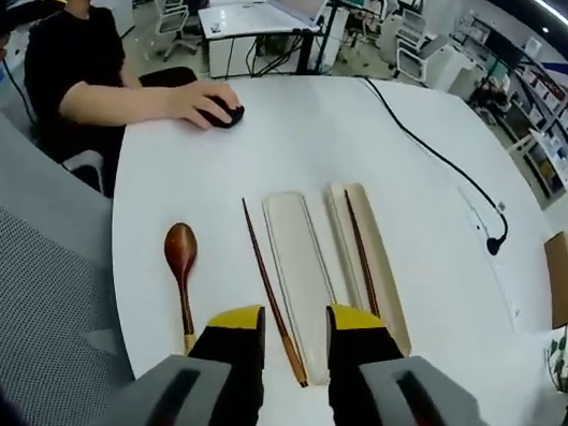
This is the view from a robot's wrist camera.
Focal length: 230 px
I want to know how far the white counter at pixel (409, 137) is from the camera. 16.4 inches
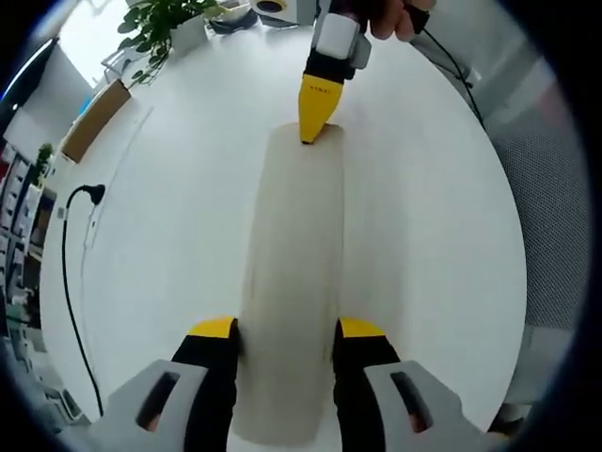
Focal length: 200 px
I want to know how far pixel (443, 282) is from the camera. 4.6 inches
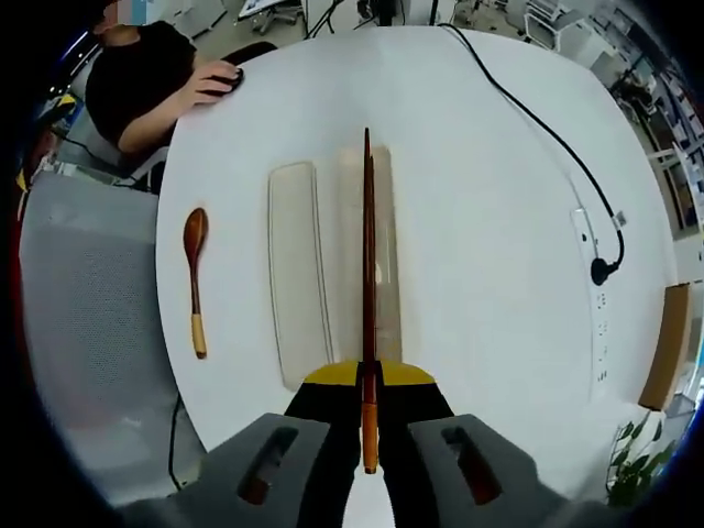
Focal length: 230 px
I want to know how far the wooden spoon at pixel (195, 281) is from the camera. 8.8 inches
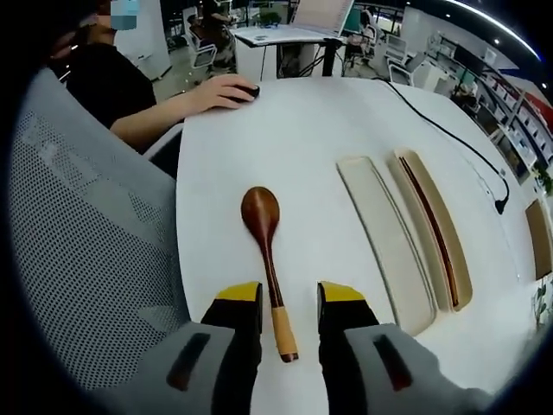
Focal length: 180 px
I want to know how far the spoon at pixel (266, 264) is from the camera. 6.4 inches
